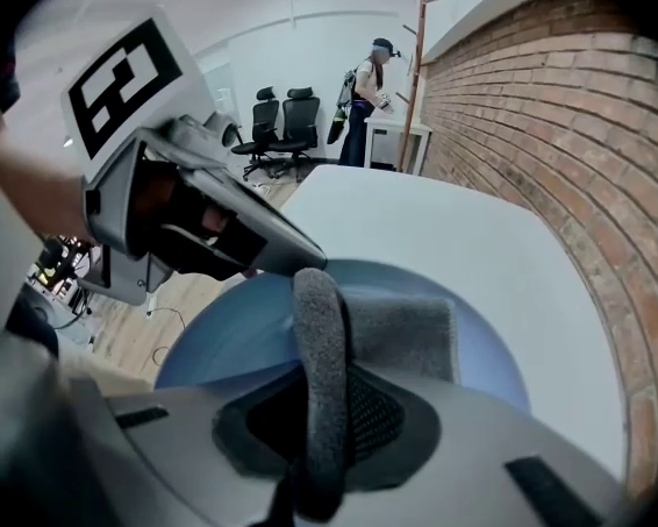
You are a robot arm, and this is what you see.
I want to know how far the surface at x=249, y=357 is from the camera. Roughly 12.0 cm.
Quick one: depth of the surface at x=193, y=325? Somewhere near 10.5 cm.
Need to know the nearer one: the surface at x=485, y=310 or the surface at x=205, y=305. That would be the surface at x=485, y=310.
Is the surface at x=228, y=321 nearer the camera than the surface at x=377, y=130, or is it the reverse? The closer one is the surface at x=228, y=321.
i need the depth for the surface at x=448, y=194 It's roughly 30.9 cm from the lens.
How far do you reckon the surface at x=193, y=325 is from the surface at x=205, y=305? About 115.1 cm apart.
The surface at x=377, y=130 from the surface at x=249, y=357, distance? Around 194.4 cm, point to point.
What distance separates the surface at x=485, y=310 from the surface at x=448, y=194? My estimate is 26.6 cm.
